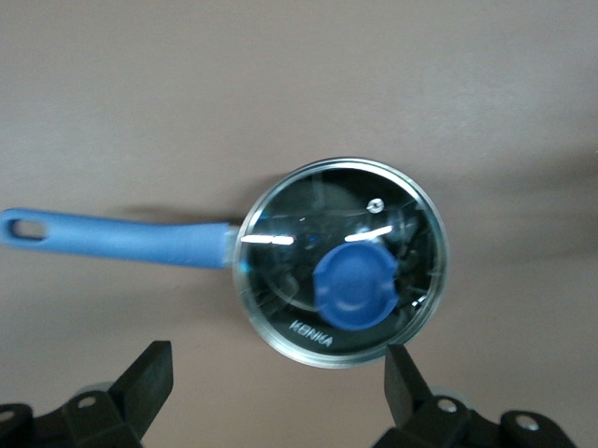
How do pixel <38, 69> and pixel <476, 364> compare, which is closer to the camera?
Answer:
Pretty sure it's pixel <38, 69>.
How do pixel <223, 405> and pixel <167, 226> compare, which is closer to the camera?
Answer:
Pretty sure it's pixel <167, 226>.
How do pixel <213, 351> and pixel <135, 251> compare, which is closer to the camera?
Answer:
Pretty sure it's pixel <135, 251>.
How far off is pixel <104, 316> from whoever took this picture?
Answer:
Its depth is about 14.6 inches.
how far apart pixel <223, 405> and pixel <476, 364>
Answer:
About 11.3 inches, straight-line.
Distance of pixel <135, 251> relative to pixel <38, 69>?
Answer:
They're about 8.3 inches apart.
